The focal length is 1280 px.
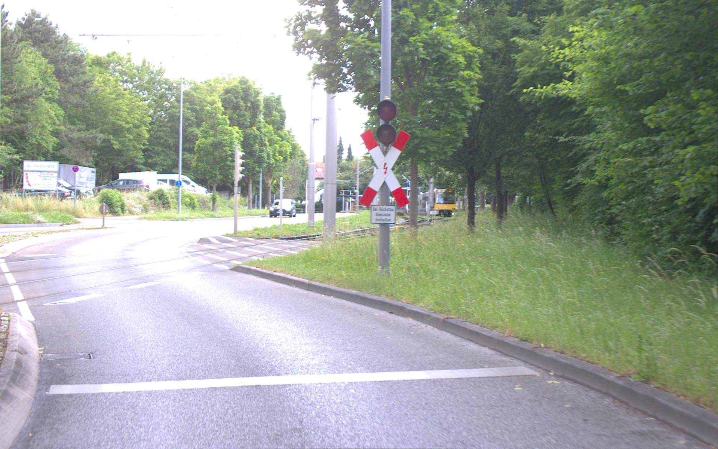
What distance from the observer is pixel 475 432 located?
8.32 meters

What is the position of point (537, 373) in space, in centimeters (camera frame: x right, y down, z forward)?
(153, 129, 1082)

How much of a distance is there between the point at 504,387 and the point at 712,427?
2537 mm

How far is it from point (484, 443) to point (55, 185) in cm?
7021

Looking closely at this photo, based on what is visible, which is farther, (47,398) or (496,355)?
(496,355)

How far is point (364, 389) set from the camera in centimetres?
1010

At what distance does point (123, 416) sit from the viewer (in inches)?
353

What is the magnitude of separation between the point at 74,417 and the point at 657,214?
16201 mm

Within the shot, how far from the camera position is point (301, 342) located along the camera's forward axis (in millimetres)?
13516

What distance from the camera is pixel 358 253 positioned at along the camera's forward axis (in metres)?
24.2

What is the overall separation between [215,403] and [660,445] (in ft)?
10.9

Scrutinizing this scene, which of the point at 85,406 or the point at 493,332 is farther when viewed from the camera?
the point at 493,332

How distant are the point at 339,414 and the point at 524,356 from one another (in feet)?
11.1

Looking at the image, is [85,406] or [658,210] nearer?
[85,406]

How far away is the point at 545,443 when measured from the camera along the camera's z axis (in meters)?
7.94

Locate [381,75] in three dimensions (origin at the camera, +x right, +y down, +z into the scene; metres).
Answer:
(0.53, -3.01, 26.85)

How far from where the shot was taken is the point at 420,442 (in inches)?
316

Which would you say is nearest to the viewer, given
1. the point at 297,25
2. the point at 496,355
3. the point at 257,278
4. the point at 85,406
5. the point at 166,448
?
the point at 166,448

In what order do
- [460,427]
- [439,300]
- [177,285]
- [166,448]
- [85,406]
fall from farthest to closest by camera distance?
1. [177,285]
2. [439,300]
3. [85,406]
4. [460,427]
5. [166,448]

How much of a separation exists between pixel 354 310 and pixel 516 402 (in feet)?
25.6

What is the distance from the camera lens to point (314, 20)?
92.6ft

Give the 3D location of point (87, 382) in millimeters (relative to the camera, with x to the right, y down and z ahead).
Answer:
(-2235, 1338, 10647)

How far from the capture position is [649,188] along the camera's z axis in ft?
76.4
